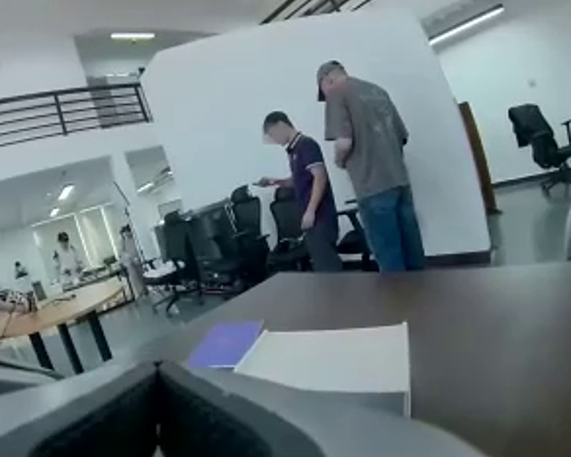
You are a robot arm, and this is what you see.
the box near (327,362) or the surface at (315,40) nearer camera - The box near (327,362).
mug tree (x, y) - Can't see any mug tree.
